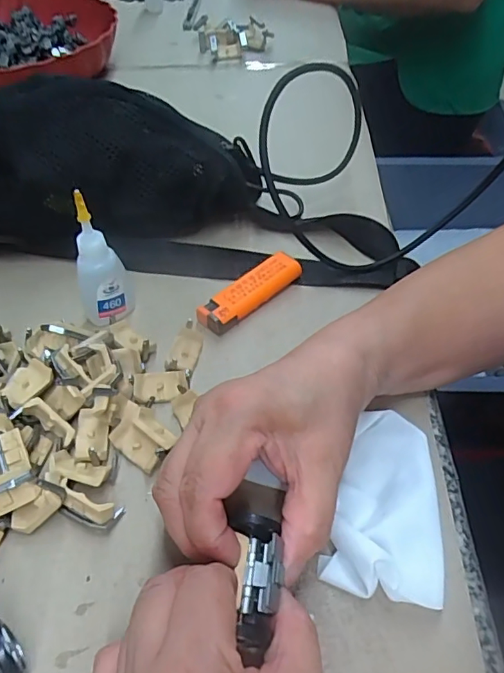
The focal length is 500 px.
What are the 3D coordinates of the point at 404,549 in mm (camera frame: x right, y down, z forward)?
(68, 97, 224)

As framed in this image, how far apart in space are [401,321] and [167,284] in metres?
0.173

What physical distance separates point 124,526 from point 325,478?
4.16 inches

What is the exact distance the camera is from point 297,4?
0.768m

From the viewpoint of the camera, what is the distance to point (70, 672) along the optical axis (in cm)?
19.4

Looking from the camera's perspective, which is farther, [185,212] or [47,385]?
[185,212]

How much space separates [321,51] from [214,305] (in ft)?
1.546

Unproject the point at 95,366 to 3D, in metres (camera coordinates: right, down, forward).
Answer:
(-0.095, 0.019, 0.295)

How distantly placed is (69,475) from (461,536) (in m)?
0.197

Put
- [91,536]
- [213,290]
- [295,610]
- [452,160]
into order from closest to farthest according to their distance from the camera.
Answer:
[295,610] < [91,536] < [213,290] < [452,160]

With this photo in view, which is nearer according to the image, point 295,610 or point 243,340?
point 295,610

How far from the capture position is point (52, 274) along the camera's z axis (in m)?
0.376

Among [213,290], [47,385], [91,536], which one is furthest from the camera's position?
[213,290]

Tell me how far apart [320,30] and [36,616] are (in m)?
0.721

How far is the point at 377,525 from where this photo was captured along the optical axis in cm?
23.2

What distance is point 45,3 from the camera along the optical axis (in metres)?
0.639

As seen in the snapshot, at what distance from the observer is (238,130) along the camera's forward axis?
2.051ft

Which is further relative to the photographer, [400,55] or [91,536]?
[400,55]

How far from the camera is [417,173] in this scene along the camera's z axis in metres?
0.769

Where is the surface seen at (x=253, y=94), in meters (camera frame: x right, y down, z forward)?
(-0.002, -0.268, 0.593)

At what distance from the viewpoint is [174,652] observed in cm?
14.0

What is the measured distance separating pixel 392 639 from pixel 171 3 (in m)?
0.846

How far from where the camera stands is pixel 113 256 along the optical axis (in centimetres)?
31.3
